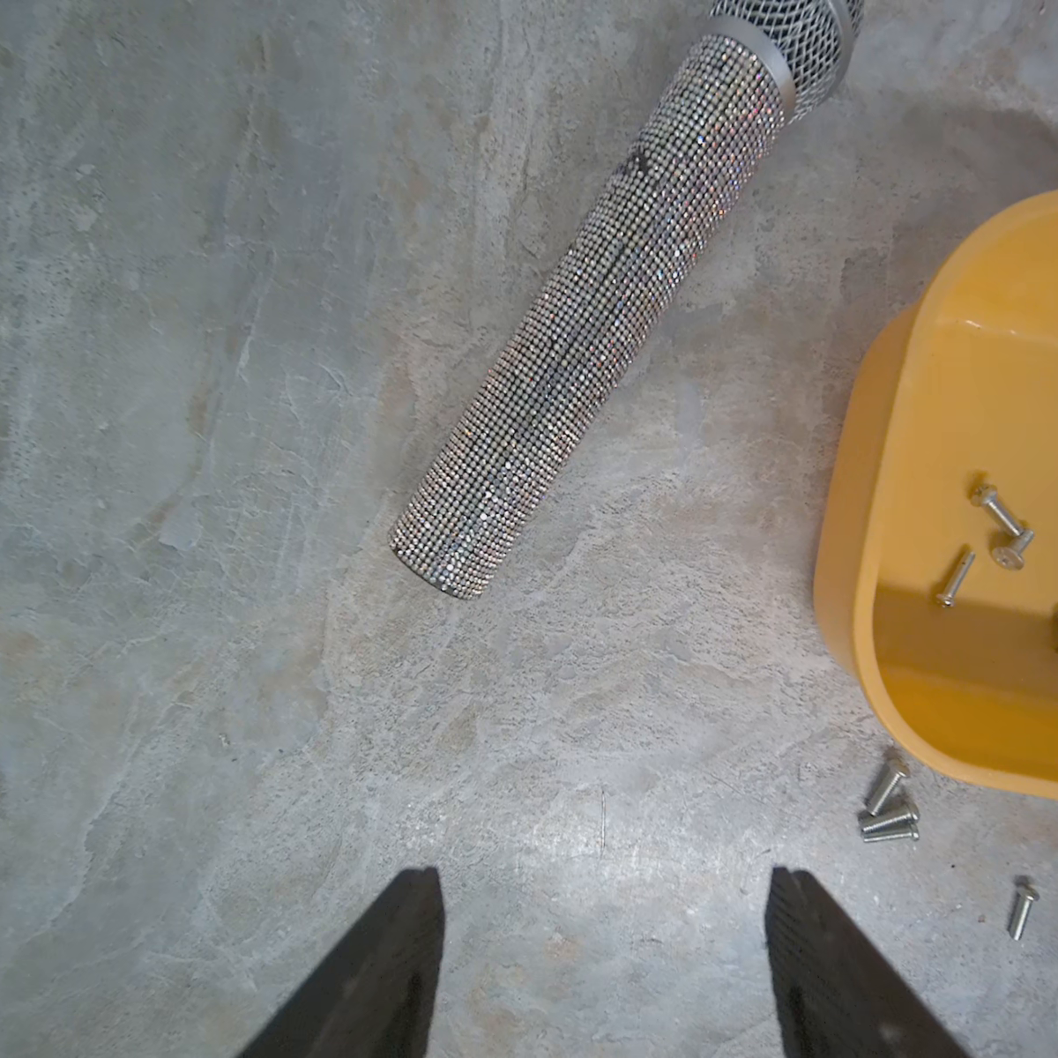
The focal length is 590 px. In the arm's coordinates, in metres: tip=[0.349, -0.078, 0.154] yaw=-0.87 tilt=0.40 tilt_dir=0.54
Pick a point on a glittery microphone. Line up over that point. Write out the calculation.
Glittery microphone: pixel (763, 68)
Spot straight below the gripper: (587, 659)
Gap right in the image ≈ 0.055 m
Gap up in the image ≈ 0.181 m
Image right, in the arm's axes = (cos(yaw), sin(yaw)) = (cos(-0.87), sin(-0.87)) = (0.645, -0.764)
Image up, in the arm's axes = (-sin(yaw), cos(yaw)) = (0.764, 0.645)
Move = gap right × image right + gap up × image up = 0.055 × (0.645, -0.764) + 0.181 × (0.764, 0.645) = (0.174, 0.075) m
Goal = tip + move = (0.349, -0.078) + (0.174, 0.075) = (0.523, -0.003) m
Distance to move = √(0.174² + 0.075²) = 0.189 m
Lined up to begin with (within 0.02 m)? 0.189 ≥ 0.02, so no
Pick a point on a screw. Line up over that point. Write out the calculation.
Screw: pixel (963, 563)
Spot straight below the gripper: (587, 659)
Gap right in the image ≈ 0.149 m
Gap up in the image ≈ 0.035 m
Image right, in the arm's axes = (cos(yaw), sin(yaw)) = (cos(-0.87), sin(-0.87)) = (0.645, -0.764)
Image up, in the arm's axes = (-sin(yaw), cos(yaw)) = (0.764, 0.645)
Move = gap right × image right + gap up × image up = 0.149 × (0.645, -0.764) + 0.035 × (0.764, 0.645) = (0.123, -0.091) m
Goal = tip + move = (0.349, -0.078) + (0.123, -0.091) = (0.472, -0.169) m
Distance to move = √(0.123² + (-0.091)²) = 0.153 m
Lined up to begin with (within 0.02 m)? 0.153 ≥ 0.02, so no
